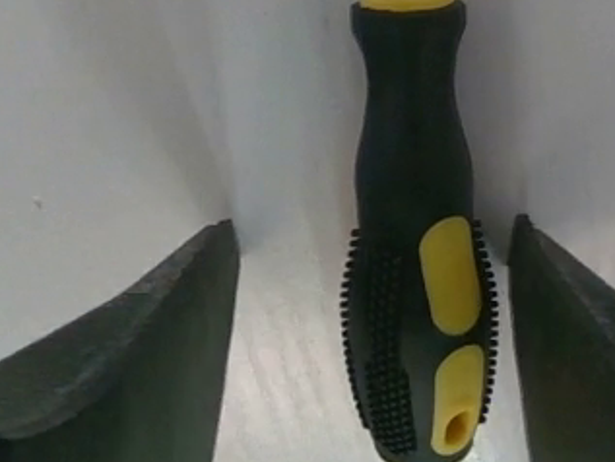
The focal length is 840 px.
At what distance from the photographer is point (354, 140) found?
0.142 metres

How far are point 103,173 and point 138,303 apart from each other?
1.94 inches

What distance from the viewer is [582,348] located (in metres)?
0.092

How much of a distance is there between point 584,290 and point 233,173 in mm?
66

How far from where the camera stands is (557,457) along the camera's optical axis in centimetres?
10.6

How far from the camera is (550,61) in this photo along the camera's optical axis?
13.1 cm

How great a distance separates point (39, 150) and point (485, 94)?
0.078 m

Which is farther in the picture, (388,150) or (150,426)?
(388,150)

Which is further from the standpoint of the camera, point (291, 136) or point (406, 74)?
point (291, 136)

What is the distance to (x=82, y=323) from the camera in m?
0.102

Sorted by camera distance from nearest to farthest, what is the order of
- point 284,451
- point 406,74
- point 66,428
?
point 66,428
point 406,74
point 284,451

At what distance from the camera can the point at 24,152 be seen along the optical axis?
0.151 metres

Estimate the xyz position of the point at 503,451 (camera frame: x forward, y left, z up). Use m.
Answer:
(0.171, -0.040, -0.044)

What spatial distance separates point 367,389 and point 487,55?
5.8 centimetres

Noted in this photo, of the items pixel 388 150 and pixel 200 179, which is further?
pixel 200 179

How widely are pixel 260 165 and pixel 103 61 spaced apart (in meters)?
0.032

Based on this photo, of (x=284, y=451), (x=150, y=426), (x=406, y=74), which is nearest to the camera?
(x=150, y=426)

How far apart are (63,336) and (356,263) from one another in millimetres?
52

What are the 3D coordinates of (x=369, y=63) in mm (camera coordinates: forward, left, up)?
(124, -9, 25)

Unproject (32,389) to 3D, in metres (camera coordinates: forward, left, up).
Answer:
(0.082, 0.025, -0.014)

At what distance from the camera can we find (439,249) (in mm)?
128

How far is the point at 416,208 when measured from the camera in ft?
0.415

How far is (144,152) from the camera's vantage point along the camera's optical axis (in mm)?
148
